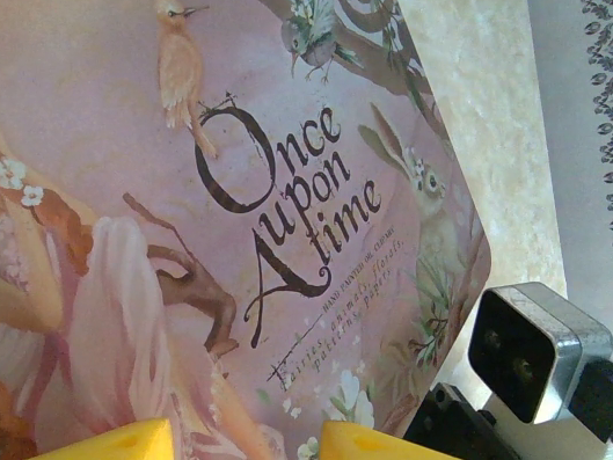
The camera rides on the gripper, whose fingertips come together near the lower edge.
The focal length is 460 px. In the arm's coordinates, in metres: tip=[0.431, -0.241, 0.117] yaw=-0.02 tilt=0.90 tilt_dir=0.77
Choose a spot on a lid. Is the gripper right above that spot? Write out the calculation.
Lid: at (226, 203)
Spot straight below the gripper: (201, 430)
Offset right in the picture ≈ 0.005 m
Offset up in the picture ≈ 0.054 m
Picture right, in the arm's axes = (cos(yaw), sin(yaw)) = (cos(-0.02), sin(-0.02)) = (1.000, -0.020)
Picture up, in the arm's axes = (-sin(yaw), cos(yaw)) = (0.020, 1.000)
Move = offset right × picture right + offset up × picture up = 0.005 × (1.000, -0.020) + 0.054 × (0.020, 1.000) = (0.006, 0.054) m
Target = tip + move = (0.431, -0.241) + (0.006, 0.054) = (0.437, -0.187) m
Length of the move = √(0.006² + 0.054²) = 0.054 m
Lined up (within 0.02 m)? 0.054 ≥ 0.02, so no
